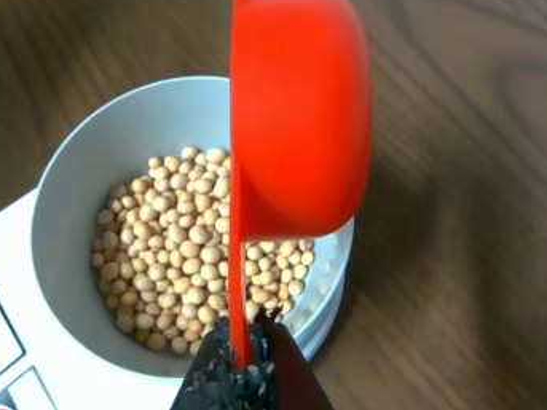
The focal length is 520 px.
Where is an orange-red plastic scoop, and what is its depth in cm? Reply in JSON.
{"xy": [299, 53], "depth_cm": 10.0}
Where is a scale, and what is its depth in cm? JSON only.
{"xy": [23, 406], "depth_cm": 22.7}
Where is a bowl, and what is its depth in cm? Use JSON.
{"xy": [165, 117], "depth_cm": 22.8}
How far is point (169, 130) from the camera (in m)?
0.233
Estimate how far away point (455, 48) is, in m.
0.317
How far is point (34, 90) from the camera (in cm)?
33.2
